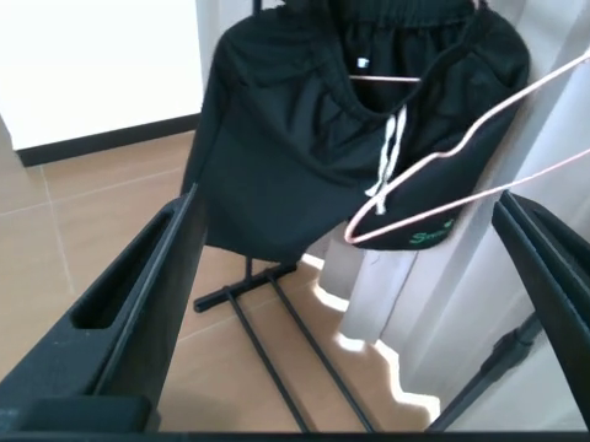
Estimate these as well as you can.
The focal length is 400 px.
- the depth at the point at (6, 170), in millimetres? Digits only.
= 1758
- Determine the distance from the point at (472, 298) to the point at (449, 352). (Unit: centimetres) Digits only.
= 24.2
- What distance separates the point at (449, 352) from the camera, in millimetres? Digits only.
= 1030
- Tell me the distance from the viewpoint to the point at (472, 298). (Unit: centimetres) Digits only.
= 86.8
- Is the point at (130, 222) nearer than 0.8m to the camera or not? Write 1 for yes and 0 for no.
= 0
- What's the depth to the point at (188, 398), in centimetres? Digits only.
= 119.7
